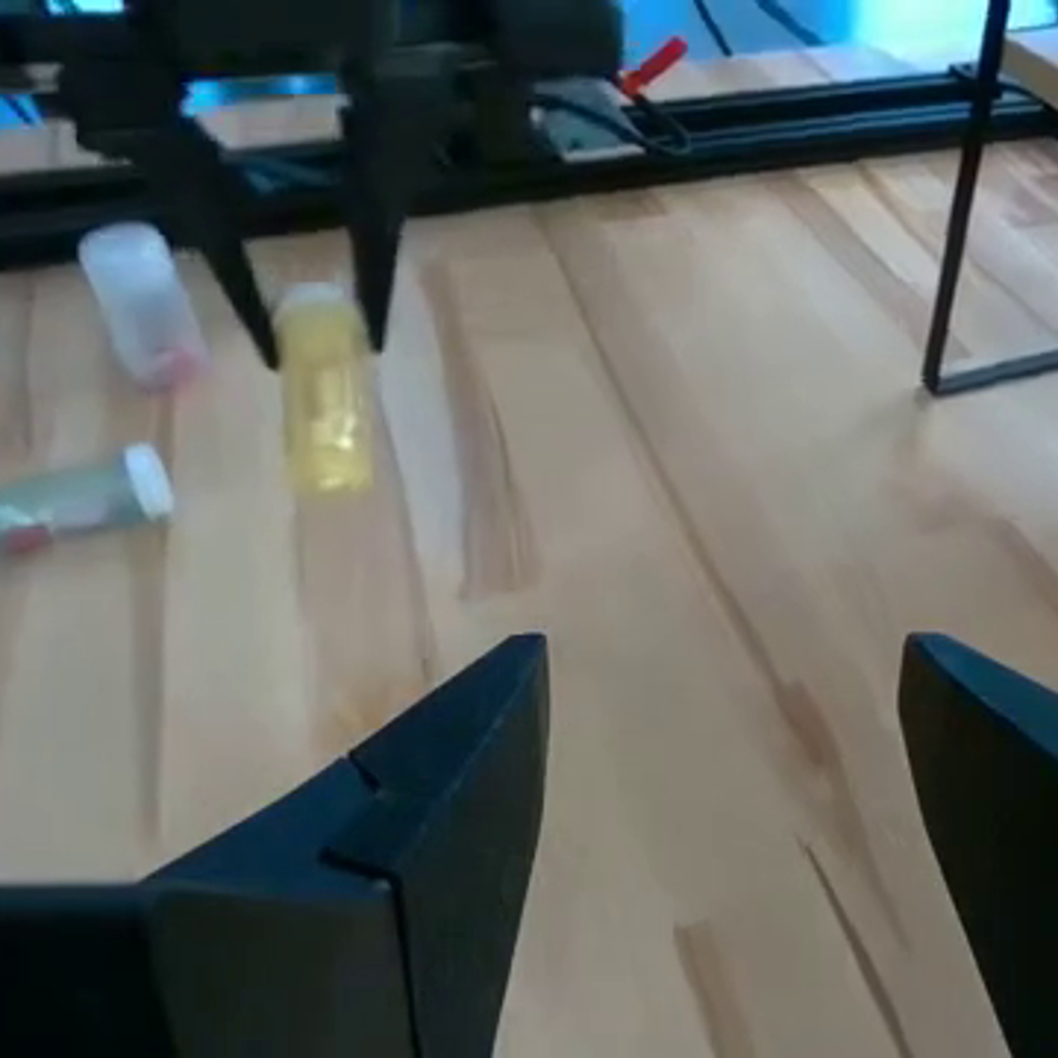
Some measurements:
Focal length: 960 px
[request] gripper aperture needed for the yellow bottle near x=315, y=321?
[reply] It's about 0.022 metres across.
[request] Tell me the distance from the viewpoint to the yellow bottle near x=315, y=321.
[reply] Close to 0.272 metres.
